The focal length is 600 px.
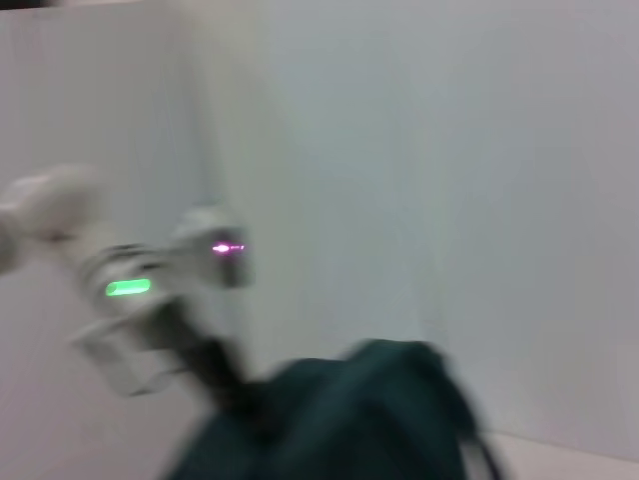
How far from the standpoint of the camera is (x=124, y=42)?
129.8 centimetres

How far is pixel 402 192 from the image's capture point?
0.770 metres

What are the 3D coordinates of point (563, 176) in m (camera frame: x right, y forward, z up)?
(0.224, 0.576, 0.062)

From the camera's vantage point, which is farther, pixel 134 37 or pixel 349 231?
pixel 134 37

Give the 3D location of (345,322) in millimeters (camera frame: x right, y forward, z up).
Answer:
(31, 948, -127)

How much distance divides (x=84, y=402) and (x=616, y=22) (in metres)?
1.174

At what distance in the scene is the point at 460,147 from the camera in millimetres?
671

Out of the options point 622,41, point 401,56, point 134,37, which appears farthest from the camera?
point 134,37

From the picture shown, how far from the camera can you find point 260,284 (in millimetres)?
1165

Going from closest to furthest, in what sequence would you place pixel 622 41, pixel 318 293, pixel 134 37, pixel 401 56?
pixel 622 41, pixel 401 56, pixel 318 293, pixel 134 37

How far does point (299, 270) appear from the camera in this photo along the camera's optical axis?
1.034 metres

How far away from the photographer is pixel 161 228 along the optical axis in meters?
1.321

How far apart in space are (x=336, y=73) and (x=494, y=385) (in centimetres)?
45.6

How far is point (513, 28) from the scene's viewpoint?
0.584 metres

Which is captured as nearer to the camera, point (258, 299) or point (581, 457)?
point (581, 457)

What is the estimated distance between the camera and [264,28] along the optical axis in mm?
962

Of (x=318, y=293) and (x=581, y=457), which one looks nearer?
(x=581, y=457)

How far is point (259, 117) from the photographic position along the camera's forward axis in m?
1.042

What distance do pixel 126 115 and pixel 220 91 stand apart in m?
0.281

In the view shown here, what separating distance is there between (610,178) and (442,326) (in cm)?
29.5

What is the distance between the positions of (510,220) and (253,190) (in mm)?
581

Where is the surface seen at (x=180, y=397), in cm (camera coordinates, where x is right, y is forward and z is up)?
(-31.8, 132.5, -33.9)

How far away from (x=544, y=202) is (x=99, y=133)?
3.256 ft
